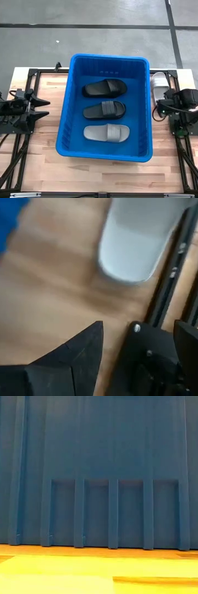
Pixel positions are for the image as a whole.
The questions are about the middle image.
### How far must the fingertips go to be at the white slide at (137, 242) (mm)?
My estimate: 152 mm.

